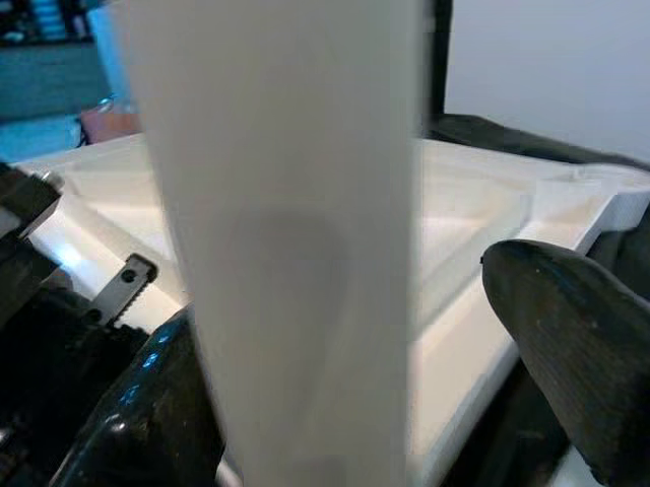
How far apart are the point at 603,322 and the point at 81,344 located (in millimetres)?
139

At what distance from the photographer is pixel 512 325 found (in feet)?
0.267

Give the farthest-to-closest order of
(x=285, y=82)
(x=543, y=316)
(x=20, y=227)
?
(x=20, y=227) > (x=543, y=316) > (x=285, y=82)

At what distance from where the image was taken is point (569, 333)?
67mm

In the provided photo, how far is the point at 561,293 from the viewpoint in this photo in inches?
2.79

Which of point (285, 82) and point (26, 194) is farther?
point (26, 194)

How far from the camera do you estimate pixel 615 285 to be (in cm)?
7.0

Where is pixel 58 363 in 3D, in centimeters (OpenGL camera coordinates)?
(-8.2, -3.8, -12.5)

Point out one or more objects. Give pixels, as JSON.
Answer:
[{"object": "leg", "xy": [285, 204]}]

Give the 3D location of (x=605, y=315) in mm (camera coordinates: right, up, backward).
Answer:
(43, -12, -64)

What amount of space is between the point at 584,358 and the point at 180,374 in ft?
0.209

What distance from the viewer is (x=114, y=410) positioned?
6.0 centimetres

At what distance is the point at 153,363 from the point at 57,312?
0.273 feet

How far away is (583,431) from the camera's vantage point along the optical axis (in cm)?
6.4

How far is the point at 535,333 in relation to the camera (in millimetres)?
74

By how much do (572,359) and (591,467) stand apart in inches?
0.64

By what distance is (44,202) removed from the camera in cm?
10.4

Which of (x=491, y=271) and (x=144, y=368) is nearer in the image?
(x=144, y=368)
